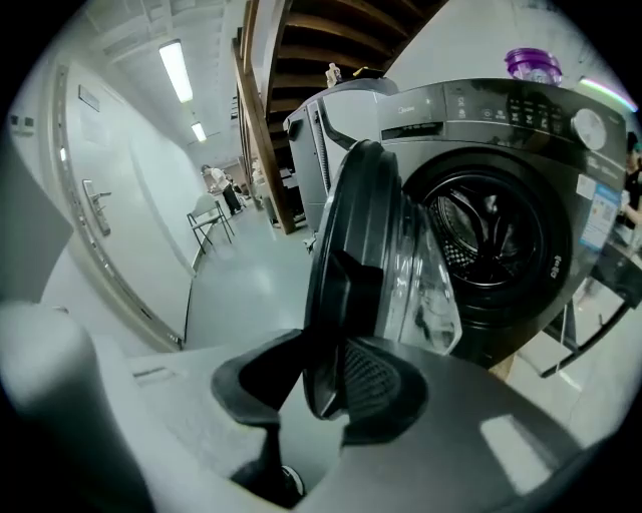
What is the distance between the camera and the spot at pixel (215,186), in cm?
345.1 cm
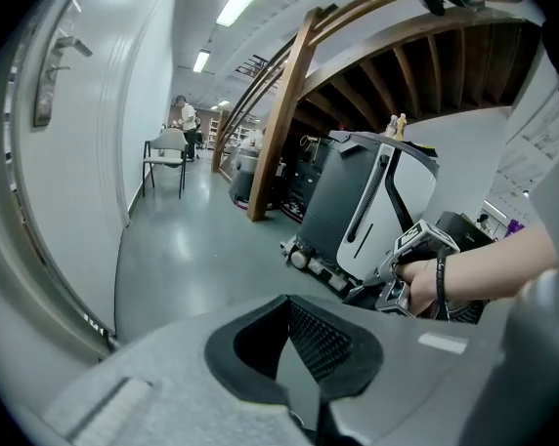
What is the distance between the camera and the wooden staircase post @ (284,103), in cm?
107.2 cm
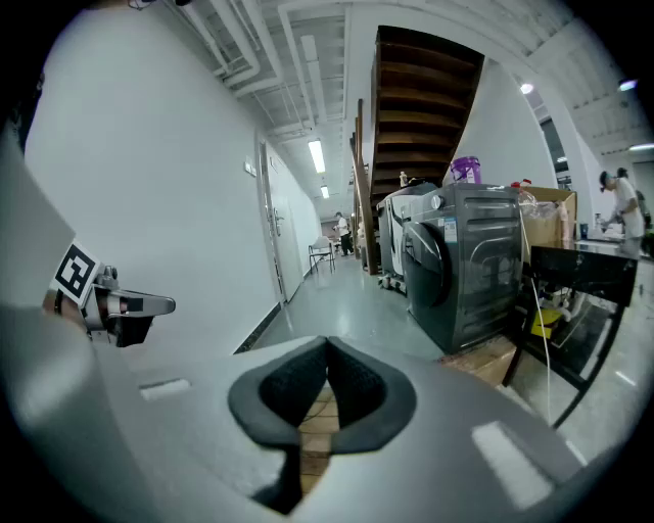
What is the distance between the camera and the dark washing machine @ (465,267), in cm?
53.1 cm
